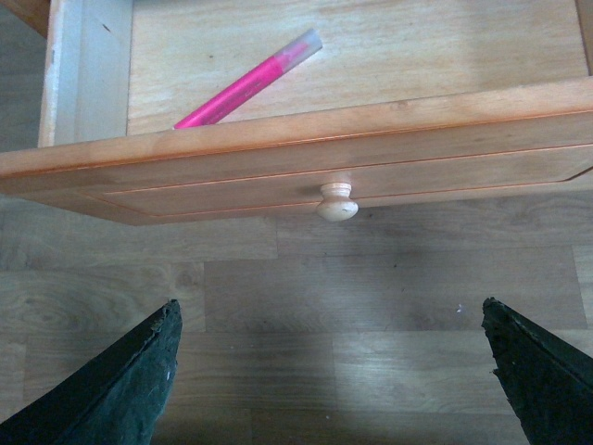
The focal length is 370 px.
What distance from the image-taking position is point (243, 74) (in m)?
0.284

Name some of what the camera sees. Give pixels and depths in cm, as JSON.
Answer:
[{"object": "round pale knob", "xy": [336, 201], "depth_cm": 21.0}]

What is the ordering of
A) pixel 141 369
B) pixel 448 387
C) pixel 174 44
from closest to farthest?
pixel 141 369, pixel 174 44, pixel 448 387

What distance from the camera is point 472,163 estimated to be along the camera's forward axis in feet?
0.623

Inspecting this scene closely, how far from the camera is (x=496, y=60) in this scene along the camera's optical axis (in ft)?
0.830

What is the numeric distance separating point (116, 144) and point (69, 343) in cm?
54.1

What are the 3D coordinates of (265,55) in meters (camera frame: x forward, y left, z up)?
(0.284, 0.025, 0.133)

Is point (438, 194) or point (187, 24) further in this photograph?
point (187, 24)

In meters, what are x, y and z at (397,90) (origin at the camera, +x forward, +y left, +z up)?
(0.263, -0.072, 0.098)

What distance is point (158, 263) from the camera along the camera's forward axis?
22.72 inches

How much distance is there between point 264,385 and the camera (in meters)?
0.525

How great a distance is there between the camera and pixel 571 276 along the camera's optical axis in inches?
18.87

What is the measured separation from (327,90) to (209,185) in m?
0.123

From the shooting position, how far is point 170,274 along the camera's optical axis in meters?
0.571

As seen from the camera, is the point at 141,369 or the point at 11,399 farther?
the point at 11,399

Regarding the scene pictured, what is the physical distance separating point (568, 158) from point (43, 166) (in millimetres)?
265

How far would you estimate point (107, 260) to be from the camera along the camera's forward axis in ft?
1.939

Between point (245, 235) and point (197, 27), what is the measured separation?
317 millimetres
